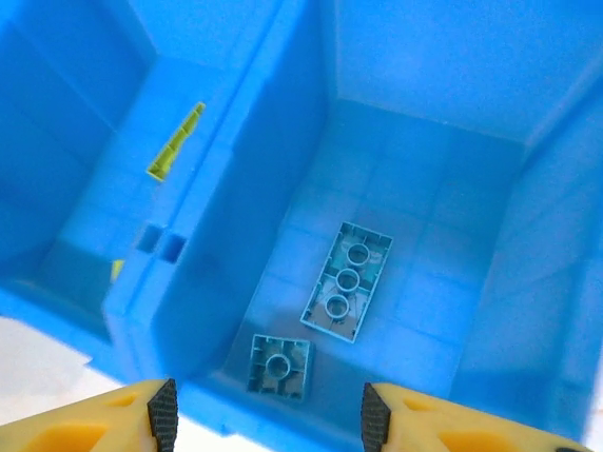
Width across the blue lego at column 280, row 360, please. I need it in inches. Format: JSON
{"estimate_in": 1.3}
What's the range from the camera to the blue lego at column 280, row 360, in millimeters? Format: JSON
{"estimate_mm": 236}
